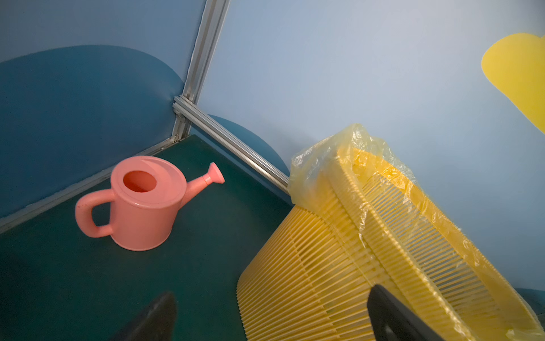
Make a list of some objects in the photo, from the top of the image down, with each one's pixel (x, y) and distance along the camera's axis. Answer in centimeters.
pink watering can: [146, 194]; 26.0 cm
clear plastic bag: [432, 267]; 29.2 cm
yellow plastic trash basket: [313, 279]; 20.7 cm

